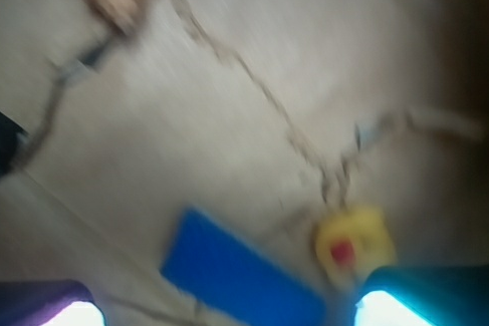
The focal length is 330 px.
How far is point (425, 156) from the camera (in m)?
0.139
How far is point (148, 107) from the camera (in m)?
0.133
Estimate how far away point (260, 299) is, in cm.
12.9
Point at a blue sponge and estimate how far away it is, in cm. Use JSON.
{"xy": [242, 278], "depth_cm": 12.7}
